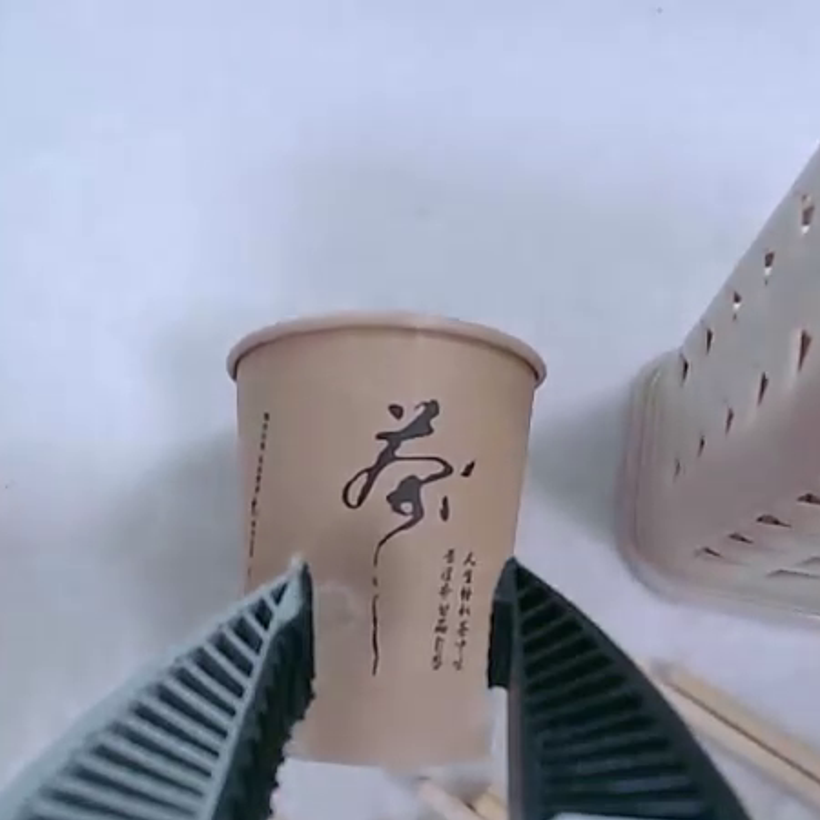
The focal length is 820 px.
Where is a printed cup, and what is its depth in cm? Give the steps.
Pixel: (385, 529)
Edges: (386, 317), (386, 766)
Apparent size = 766 − 317 = 449 px
True size ≈ 8.2 cm
Depth = focal length × true size ÷ apparent size = 820 × 8.2 ÷ 449 = 15.0 cm
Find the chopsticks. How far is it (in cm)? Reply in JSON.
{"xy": [757, 727], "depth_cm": 20.3}
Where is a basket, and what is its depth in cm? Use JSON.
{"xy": [795, 438], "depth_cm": 13.5}
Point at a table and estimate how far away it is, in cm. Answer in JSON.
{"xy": [321, 164], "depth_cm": 26.4}
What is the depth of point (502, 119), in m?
0.267
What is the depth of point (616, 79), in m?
0.270
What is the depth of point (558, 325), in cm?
24.2
